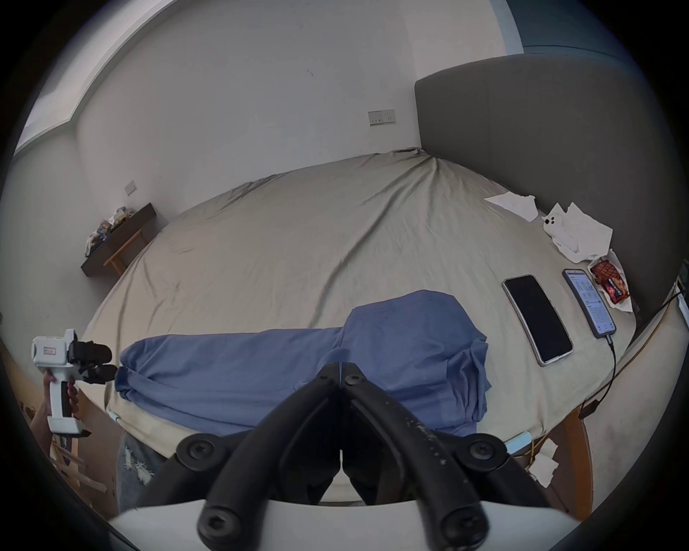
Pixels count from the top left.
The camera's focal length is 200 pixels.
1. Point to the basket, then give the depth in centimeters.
no basket in this image
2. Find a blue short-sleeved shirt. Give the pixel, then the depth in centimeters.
column 260, row 369, 23.9 cm
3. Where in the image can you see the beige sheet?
column 297, row 243
